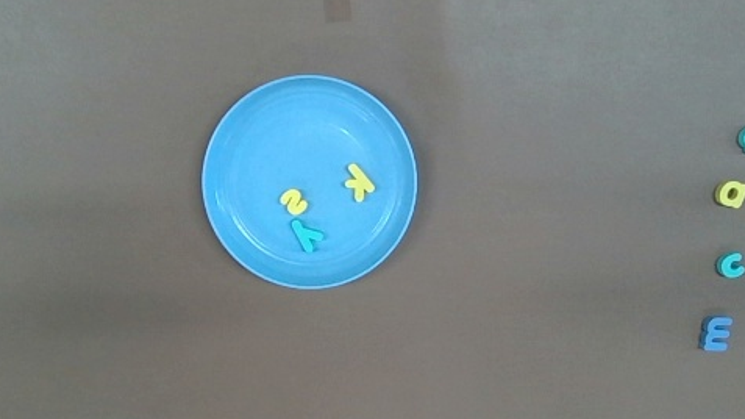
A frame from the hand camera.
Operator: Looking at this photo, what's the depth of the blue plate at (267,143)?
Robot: 56.6 centimetres
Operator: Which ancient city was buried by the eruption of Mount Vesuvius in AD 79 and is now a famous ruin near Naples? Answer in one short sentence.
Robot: The city was Pompeii.
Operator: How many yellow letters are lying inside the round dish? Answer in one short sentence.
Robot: There are two yellow letters inside the dish.
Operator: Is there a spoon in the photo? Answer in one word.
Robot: No
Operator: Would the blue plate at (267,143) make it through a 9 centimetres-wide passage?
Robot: no
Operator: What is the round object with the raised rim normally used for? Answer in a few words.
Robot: Holding or serving food.
